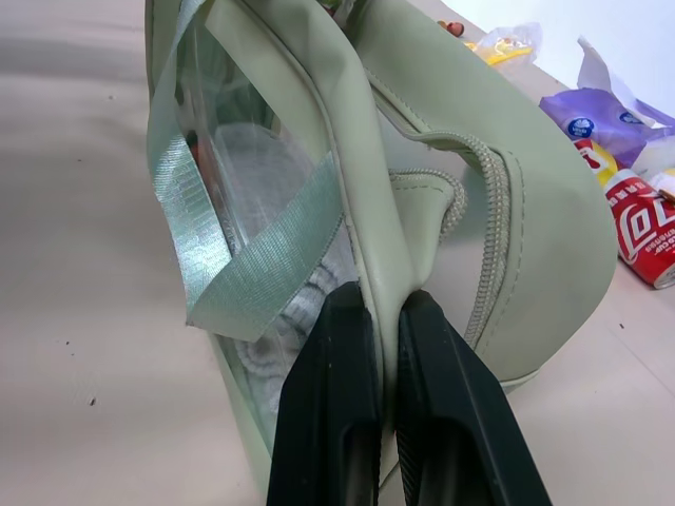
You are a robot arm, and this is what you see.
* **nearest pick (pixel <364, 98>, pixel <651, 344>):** pixel <364, 98>
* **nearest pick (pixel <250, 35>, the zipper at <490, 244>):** the zipper at <490, 244>
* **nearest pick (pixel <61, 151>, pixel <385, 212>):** pixel <385, 212>
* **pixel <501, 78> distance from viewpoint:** 10.8 centimeters
